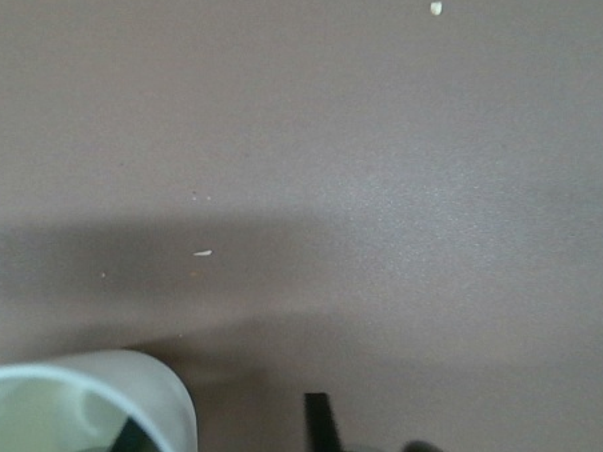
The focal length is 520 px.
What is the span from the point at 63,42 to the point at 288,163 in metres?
0.10

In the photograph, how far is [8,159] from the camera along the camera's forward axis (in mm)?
190

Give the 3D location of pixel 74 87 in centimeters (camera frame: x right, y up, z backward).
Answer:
(-8.8, 5.3, -19.2)

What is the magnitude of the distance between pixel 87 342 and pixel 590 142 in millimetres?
202

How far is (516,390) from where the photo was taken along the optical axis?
19.3cm

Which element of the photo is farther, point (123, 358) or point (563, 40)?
point (563, 40)

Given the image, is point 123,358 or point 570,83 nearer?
point 123,358

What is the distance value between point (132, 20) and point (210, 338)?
4.91 inches

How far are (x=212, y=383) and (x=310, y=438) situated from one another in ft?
0.21

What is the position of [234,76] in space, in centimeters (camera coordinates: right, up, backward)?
(-2.6, 5.7, -19.4)

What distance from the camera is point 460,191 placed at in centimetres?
19.5

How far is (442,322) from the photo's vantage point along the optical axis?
0.19 meters

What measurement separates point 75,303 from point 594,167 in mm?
200

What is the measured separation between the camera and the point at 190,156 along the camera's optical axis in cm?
19.3

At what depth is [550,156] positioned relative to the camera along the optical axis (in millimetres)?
197

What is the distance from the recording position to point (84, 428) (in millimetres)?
186

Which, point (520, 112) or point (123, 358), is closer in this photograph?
point (123, 358)

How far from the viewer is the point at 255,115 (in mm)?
194

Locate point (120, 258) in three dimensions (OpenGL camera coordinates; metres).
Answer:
(-0.068, -0.012, -0.190)

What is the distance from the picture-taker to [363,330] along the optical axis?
192 millimetres
